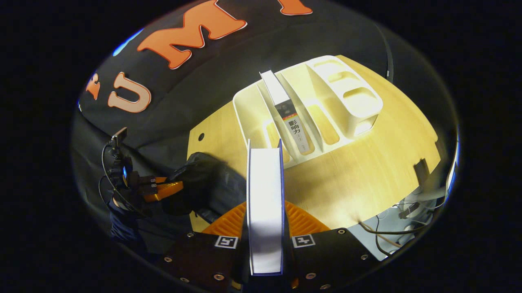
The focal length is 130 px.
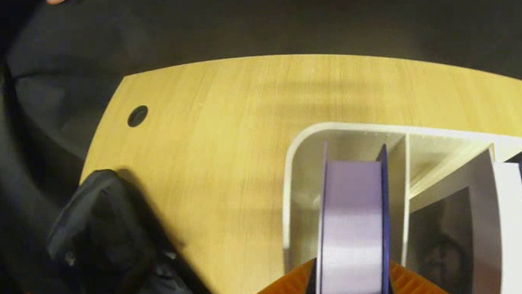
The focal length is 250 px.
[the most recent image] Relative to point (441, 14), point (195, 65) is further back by 0.283 meters.
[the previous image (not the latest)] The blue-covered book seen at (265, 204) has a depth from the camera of 0.117 meters.
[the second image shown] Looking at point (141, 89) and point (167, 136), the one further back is point (141, 89).
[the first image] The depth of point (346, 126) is 0.294 meters.
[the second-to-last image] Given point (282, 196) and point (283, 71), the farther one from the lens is point (283, 71).
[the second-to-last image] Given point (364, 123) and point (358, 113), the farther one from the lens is point (364, 123).
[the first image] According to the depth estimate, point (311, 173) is 0.355 meters from the camera.
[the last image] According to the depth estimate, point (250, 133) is 0.414 meters from the camera.
